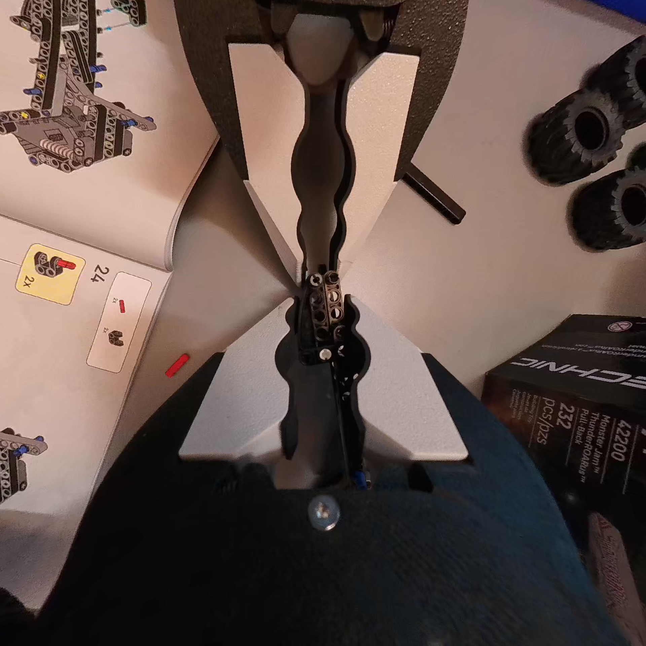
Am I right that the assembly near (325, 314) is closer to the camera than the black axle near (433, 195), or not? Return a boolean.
True
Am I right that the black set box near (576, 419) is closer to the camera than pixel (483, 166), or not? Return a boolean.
True
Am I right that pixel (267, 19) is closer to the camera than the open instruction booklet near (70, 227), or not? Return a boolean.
True
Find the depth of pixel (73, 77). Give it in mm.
138
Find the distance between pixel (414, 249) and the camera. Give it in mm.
188
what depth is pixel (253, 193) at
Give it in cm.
11.8
